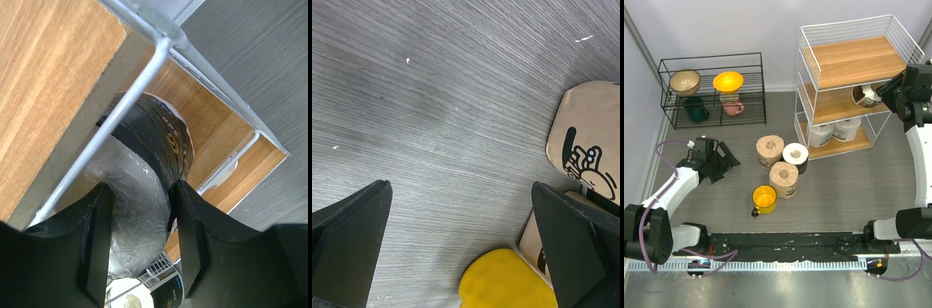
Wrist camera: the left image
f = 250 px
* **depth to the plastic-wrapped roll seen at (140, 193):** 117 mm.
* **nearer item, pixel (90, 298) vs pixel (141, 122):** Pixel (90, 298).
* **pixel (91, 166) to the plastic-wrapped roll seen at (140, 193) straight line:** 27 mm.
* **distance from pixel (267, 42) to pixel (168, 225):** 428 mm.
